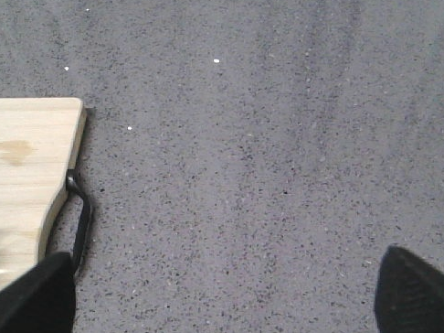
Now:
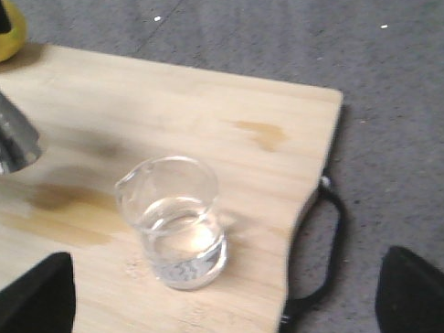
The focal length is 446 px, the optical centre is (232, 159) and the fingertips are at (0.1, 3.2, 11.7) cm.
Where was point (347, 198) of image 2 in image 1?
[94, 189]
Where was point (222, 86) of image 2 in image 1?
out of view
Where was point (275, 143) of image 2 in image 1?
[22, 156]
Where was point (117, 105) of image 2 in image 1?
out of view
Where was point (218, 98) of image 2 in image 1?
out of view
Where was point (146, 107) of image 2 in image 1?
out of view
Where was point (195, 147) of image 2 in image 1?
out of view
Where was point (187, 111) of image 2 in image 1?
out of view
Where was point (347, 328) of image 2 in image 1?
[95, 292]
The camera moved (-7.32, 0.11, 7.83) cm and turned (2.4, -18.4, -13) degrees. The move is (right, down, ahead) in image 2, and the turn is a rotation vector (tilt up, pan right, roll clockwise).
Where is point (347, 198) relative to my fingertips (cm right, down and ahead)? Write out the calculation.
Match in image 1: (94, 189)
Lens distortion: small
With the camera's turn undone = (94, 189) rotated by (-2.4, 18.4, 13) degrees = (235, 191)
Disparity in x = 235 − 347 = -112 px
Pixels from centre = 235 − 232 = 3 px
Depth = (focal length × move right − pixels from centre × move ahead) / disparity = (446 × (-7.32) − 3 × 7.83) / (-112) = (-3264.72 − 23.49) / (-112) = -3288.21 / (-112) = 29.4 cm
Right of the camera = (x − centre x) × depth / focal length = (347 − 232) × 29.4 / 446 = 7.6 cm
Down from the camera = (y − centre y) × depth / focal length = (198 − 159) × 29.4 / 446 = 2.6 cm
Offset = (right, down, depth) − fingertips = (7.6, 2.6, 29.4) − (0.1, 3.2, 11.7) = (7.5, -0.6, 17.7) cm
Would the fingertips close on that exact spot? no
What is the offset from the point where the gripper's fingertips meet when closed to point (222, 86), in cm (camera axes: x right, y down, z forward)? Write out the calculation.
Match in image 1: out of view, so can't triangulate
Depth ≈ 36.5 cm
Right of the camera = (x − centre x) × depth / focal length = (222 − 232) × 36.5 / 446 = -0.8 cm
Down from the camera = (y − centre y) × depth / focal length = (86 − 159) × 36.5 / 446 = -6.0 cm
Offset = (right, down, depth) − fingertips = (-0.8, -6.0, 36.5) − (0.1, 3.2, 11.7) = (-0.9, -9.2, 24.8) cm
Would the fingertips close on that exact spot? no
